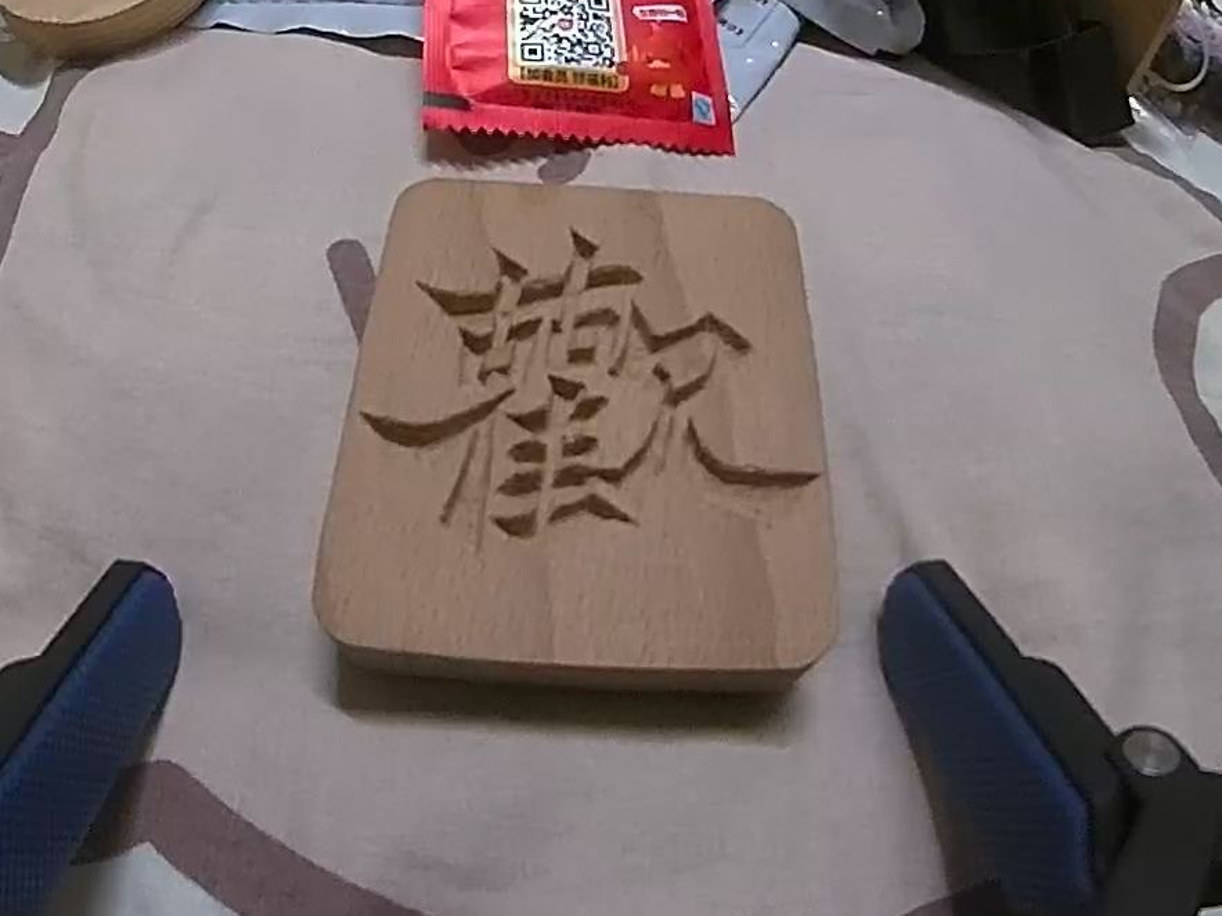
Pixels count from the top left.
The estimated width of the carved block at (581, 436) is 6 cm.
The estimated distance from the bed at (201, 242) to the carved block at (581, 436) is 8 cm.
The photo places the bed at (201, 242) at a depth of 14 cm.
